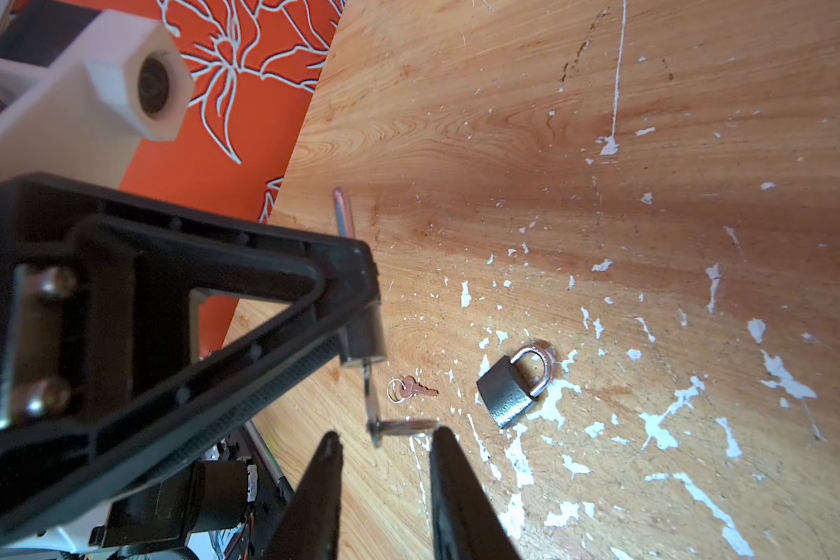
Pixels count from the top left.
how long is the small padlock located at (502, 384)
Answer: Roughly 2.2 in.
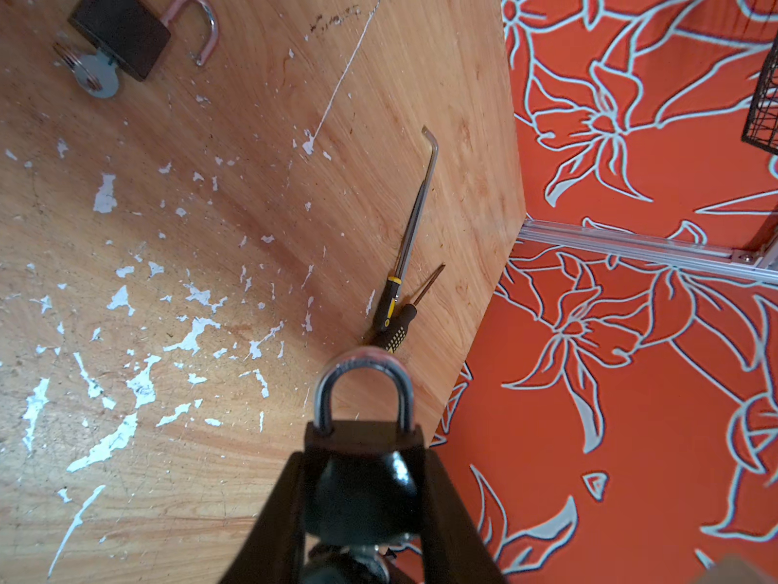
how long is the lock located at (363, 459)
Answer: Roughly 1.9 in.
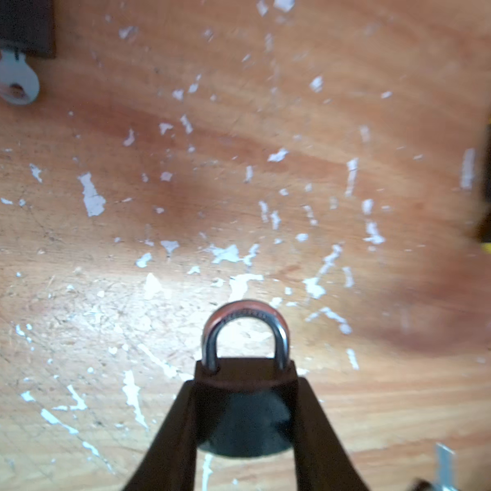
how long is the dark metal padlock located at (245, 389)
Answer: Roughly 1.8 in.
